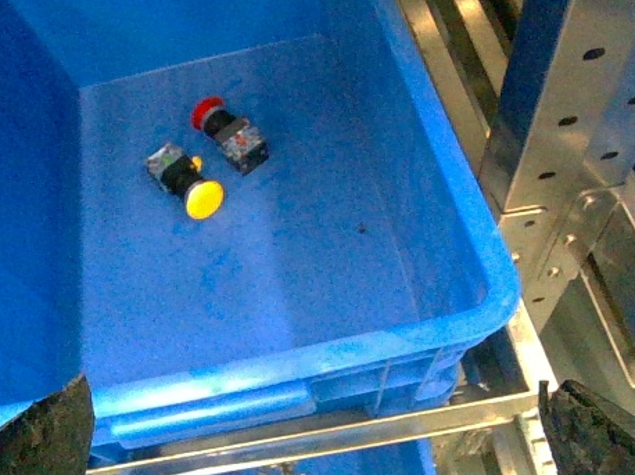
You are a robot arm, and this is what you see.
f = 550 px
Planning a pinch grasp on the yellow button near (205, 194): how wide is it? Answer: 3.5 centimeters
